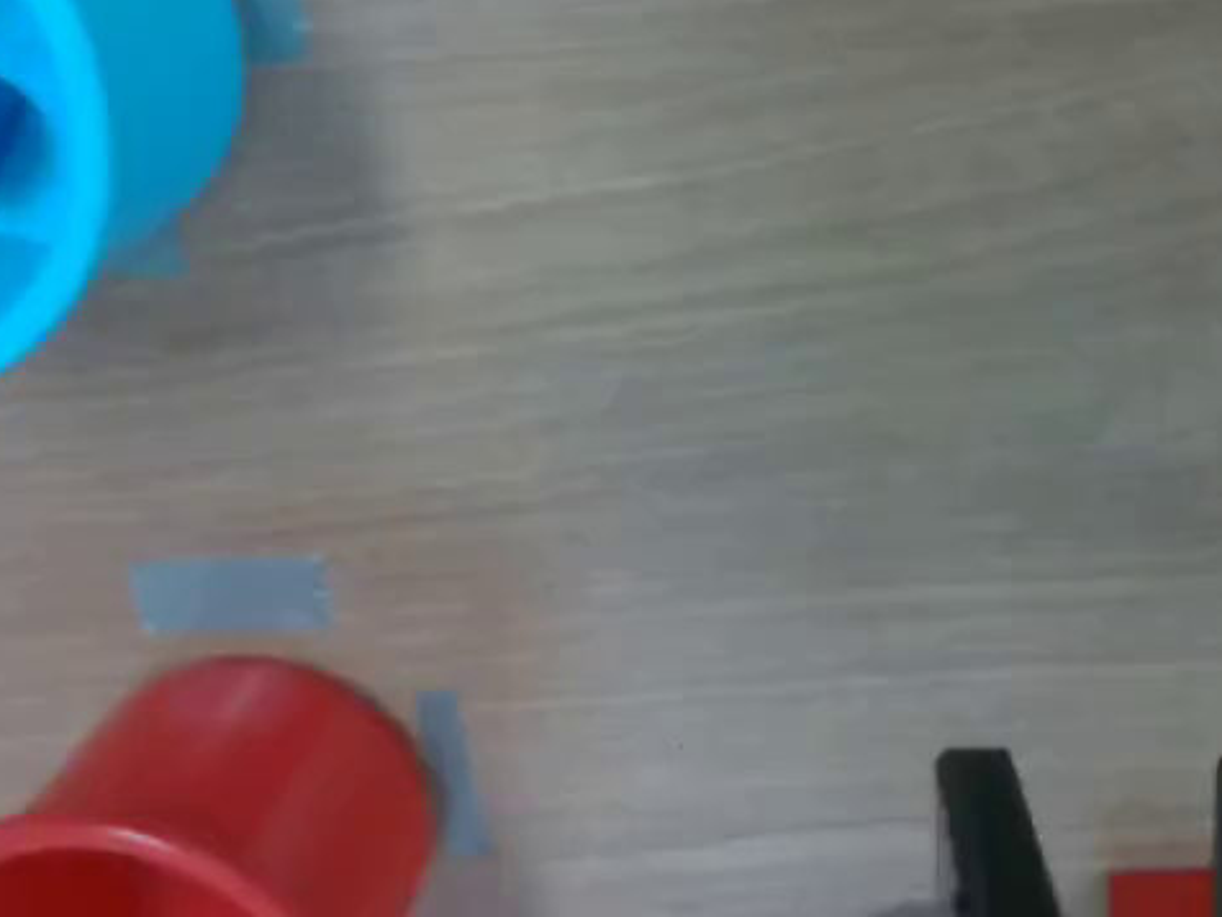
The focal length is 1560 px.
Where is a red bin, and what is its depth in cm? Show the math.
Position in the image: (250, 787)
Edge pixels: (50, 787), (427, 787)
Size in pixels = 427 − 50 = 377 px
Physical size ≈ 8.0 cm
Distance from the camera = focal length × physical size / size in pixels = 1560 × 8.0 / 377 = 33.1 cm
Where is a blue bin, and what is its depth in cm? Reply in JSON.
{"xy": [114, 29], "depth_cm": 24.6}
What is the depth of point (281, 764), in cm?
32.3
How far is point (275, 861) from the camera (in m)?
0.298
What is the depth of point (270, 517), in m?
0.342
